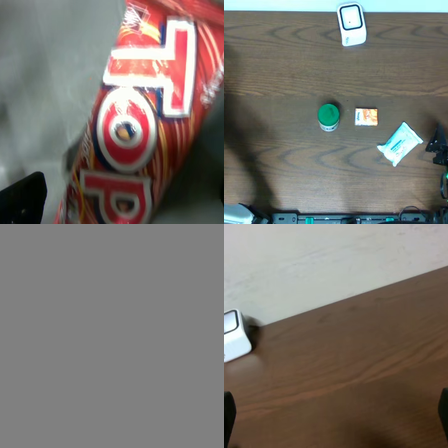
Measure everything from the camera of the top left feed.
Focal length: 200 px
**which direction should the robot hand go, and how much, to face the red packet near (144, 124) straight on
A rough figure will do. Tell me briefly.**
The offset is 1 cm to the right and 4 cm up.

